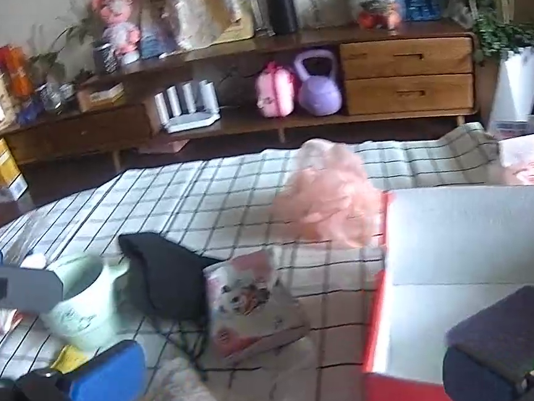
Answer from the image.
[request] How wide is the panda-print packet seen at column 256, row 314, for grasping purposes? No need to be exact. Write numbers in words.
[reply] Seventy-nine millimetres.
[request] How far off is the wooden sideboard seen at column 414, row 72 from whoever took this picture? No need to be exact. Write numbers in words.
[reply] One thousand six hundred twenty-six millimetres.
